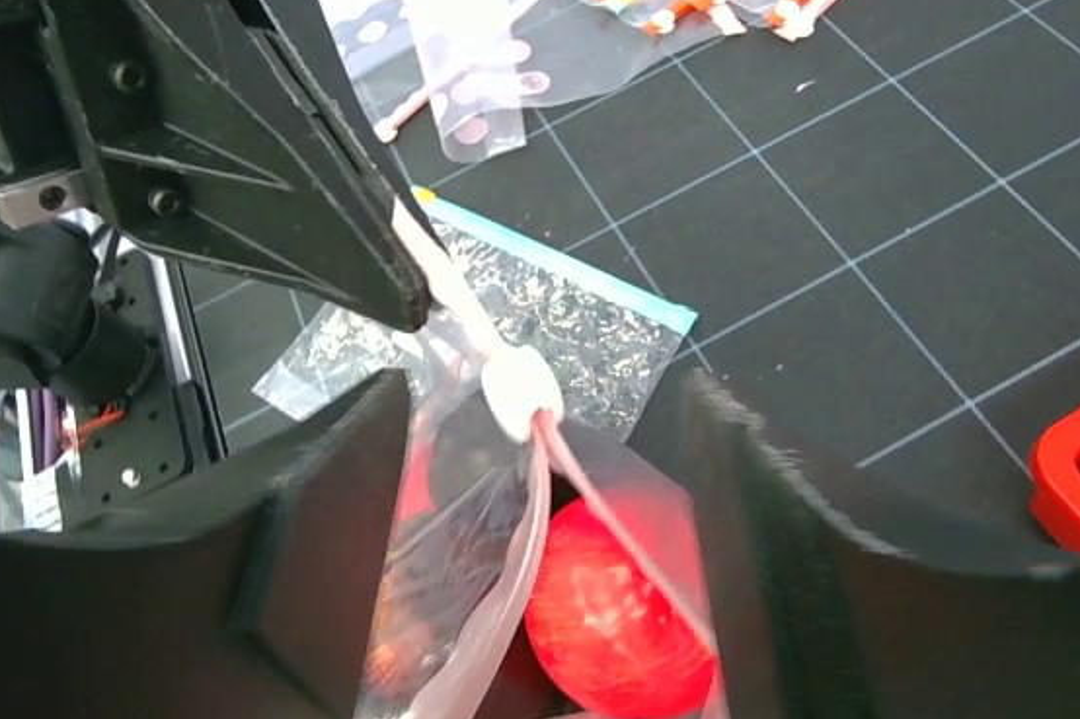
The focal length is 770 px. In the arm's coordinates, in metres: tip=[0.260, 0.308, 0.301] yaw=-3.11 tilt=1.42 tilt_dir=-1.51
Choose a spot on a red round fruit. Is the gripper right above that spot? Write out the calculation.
Red round fruit: at (613, 643)
Spot straight below the gripper: (551, 411)
Gap right in the picture ≈ -0.004 m
Gap up in the picture ≈ -0.029 m
Picture right, in the arm's axes = (cos(yaw), sin(yaw)) = (cos(-3.11), sin(-3.11)) = (-1.000, -0.032)
Picture up, in the arm's axes = (-sin(yaw), cos(yaw)) = (0.032, -1.000)
Move = gap right × picture right + gap up × picture up = -0.004 × (-1.000, -0.032) + (-0.029) × (0.032, -1.000) = (0.003, 0.029) m
Goal = tip + move = (0.260, 0.308) + (0.003, 0.029) = (0.263, 0.337) m
Distance to move = √(0.003² + 0.029²) = 0.029 m
Lined up (within 0.02 m)? 0.029 ≥ 0.02, so no
